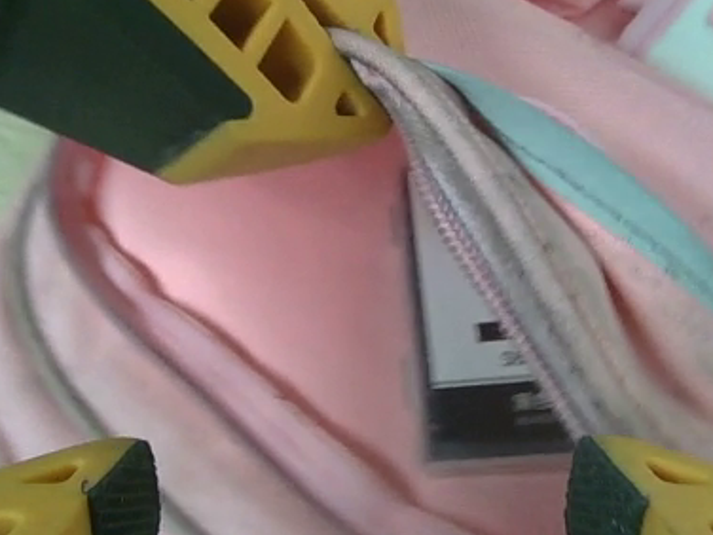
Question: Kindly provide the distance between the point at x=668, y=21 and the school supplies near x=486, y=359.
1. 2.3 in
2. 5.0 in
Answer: 2

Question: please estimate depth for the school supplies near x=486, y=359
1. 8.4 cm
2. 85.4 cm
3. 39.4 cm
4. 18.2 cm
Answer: 4

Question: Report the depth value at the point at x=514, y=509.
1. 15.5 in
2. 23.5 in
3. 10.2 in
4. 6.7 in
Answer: 4

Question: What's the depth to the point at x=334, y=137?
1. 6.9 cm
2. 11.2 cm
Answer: 2

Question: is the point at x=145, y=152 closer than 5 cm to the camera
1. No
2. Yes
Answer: 1

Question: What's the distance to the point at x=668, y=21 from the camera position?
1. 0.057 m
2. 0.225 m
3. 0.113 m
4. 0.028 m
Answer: 2

